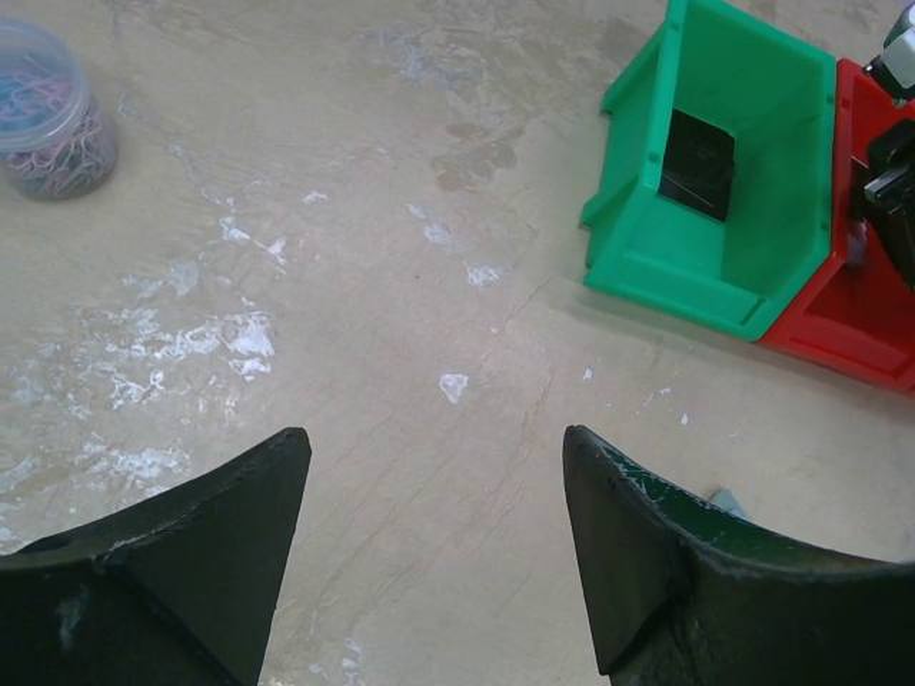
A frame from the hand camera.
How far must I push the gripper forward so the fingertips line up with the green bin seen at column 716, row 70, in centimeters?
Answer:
29.7 centimeters
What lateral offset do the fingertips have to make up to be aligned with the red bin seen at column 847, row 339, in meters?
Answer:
Right: 0.247 meters
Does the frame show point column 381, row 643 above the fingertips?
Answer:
No
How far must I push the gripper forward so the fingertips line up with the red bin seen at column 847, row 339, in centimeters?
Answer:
15.1 centimeters
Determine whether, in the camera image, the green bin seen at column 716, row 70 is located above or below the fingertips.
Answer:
Above
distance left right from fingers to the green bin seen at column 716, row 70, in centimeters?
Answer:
Right: 17.7 centimeters
